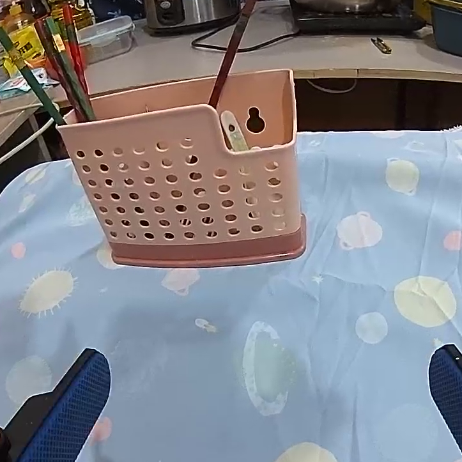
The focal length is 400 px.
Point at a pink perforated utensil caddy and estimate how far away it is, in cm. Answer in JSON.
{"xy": [173, 198], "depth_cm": 30.2}
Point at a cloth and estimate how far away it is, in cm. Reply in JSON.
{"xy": [269, 449], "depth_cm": 22.7}
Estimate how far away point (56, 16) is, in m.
0.805
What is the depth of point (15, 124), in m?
0.543
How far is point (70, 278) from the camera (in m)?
0.350
